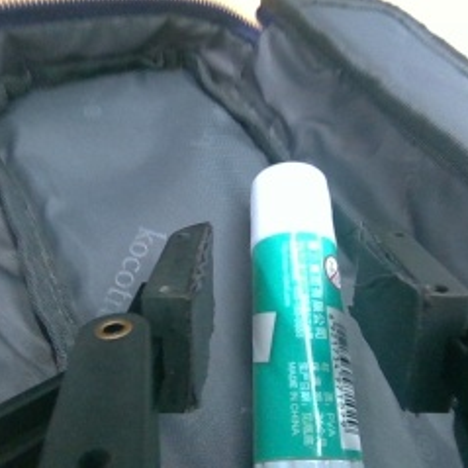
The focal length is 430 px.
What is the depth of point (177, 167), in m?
0.155
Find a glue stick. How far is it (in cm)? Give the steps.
Position in the image: (306, 433)
Opposite edges: (253, 317), (341, 314)
Span in the image = √((341 - 253)² + (317 - 314)²) = 88 px
True span ≈ 1.9 cm
Distance from the camera = focal length · true span / span in the image = 430 · 1.9 / 88 = 9.3 cm
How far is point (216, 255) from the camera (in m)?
0.140
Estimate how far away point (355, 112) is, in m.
0.154
